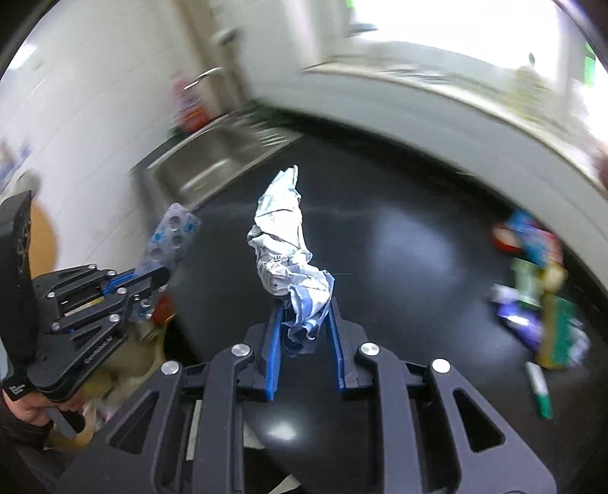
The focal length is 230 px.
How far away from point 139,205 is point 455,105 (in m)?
1.26

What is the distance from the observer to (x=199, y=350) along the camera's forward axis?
0.957 feet

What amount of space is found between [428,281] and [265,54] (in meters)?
0.69

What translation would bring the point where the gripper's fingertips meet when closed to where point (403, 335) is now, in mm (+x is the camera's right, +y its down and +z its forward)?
(120, 69, 126)

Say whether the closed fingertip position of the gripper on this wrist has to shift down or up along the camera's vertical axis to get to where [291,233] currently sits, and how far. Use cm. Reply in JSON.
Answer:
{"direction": "up", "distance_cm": 4.5}

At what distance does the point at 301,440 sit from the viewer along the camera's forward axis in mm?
205

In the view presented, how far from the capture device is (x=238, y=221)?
0.42 meters

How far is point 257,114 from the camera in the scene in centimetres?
60.7

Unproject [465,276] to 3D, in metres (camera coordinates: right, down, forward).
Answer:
(0.228, 0.039, 0.274)

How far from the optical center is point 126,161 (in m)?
0.77

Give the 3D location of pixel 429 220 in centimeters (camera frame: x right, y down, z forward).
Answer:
(20.3, -4.8, 34.0)

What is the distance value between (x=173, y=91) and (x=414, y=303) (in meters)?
1.16

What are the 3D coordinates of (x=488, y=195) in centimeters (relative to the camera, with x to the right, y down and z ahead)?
(32.2, -9.5, 30.9)

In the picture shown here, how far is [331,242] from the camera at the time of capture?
355 mm

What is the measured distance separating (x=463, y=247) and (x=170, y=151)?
3.156ft

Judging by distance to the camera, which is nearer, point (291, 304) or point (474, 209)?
point (291, 304)

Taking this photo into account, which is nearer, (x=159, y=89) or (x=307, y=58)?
(x=307, y=58)

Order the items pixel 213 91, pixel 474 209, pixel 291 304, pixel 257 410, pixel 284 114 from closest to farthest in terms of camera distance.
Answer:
pixel 291 304 → pixel 257 410 → pixel 474 209 → pixel 284 114 → pixel 213 91

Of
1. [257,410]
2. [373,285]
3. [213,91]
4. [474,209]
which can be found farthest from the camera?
[213,91]

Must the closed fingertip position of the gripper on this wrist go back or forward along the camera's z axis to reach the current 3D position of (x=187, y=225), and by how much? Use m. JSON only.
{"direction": "forward", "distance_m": 0.052}

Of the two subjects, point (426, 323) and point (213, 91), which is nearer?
point (426, 323)

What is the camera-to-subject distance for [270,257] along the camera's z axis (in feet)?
0.40

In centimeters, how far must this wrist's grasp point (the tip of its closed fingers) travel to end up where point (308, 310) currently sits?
2.8

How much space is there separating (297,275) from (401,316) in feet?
0.70

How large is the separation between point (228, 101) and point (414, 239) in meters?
0.87

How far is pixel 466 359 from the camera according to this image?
0.21m

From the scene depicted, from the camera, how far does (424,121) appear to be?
1.097 feet
